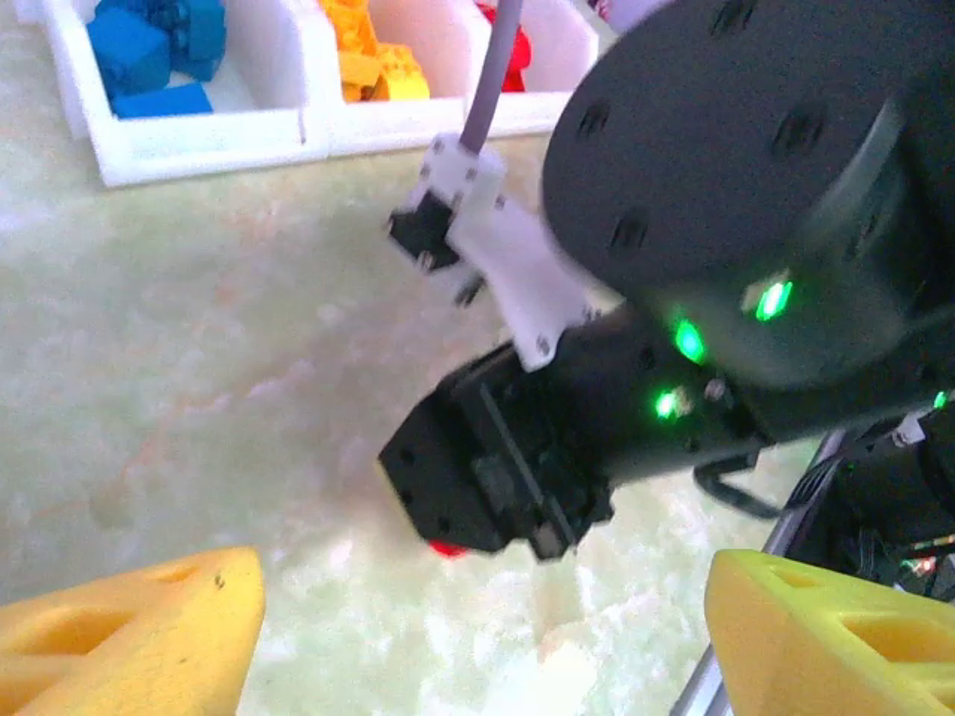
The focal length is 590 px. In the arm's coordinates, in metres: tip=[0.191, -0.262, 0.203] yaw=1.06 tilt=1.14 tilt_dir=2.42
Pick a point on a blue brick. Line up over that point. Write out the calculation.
Blue brick: pixel (130, 51)
Where the gripper would land: (297, 660)
Offset right in the image ≈ -0.148 m
Offset up in the image ≈ 0.282 m
Image right, in the arm's axes = (cos(yaw), sin(yaw)) = (cos(1.06), sin(1.06)) = (0.489, 0.872)
Image up, in the arm's axes = (-sin(yaw), cos(yaw)) = (-0.872, 0.489)
Move = offset right · image right + offset up · image up = -0.148 · (0.489, 0.872) + 0.282 · (-0.872, 0.489) = (-0.318, 0.009) m
New position = tip + move = (0.191, -0.262) + (-0.318, 0.009) = (-0.127, -0.253) m
Length of the move = √((-0.318)² + 0.009²) = 0.318 m
Lined up to begin with (within 0.02 m)? 0.318 ≥ 0.02, so no
